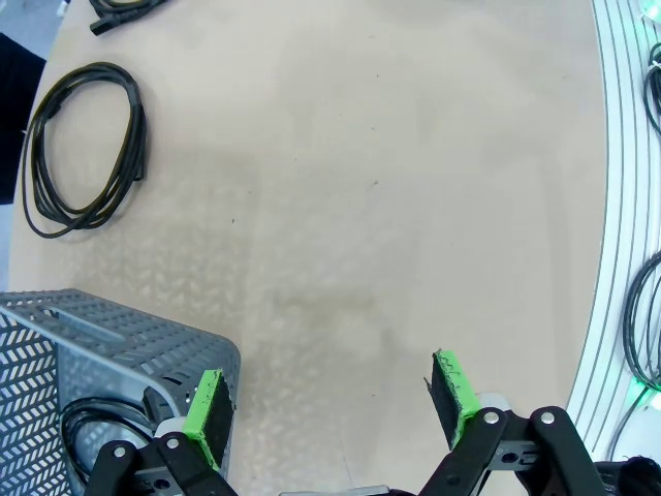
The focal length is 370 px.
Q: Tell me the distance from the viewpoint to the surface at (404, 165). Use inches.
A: 11.0 in
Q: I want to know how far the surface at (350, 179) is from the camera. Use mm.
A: 283 mm
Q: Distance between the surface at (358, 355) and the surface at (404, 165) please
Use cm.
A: 15.3 cm
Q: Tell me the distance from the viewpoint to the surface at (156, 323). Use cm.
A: 27.7 cm
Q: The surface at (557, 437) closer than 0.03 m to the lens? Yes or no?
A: No
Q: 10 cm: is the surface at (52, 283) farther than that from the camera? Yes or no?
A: Yes
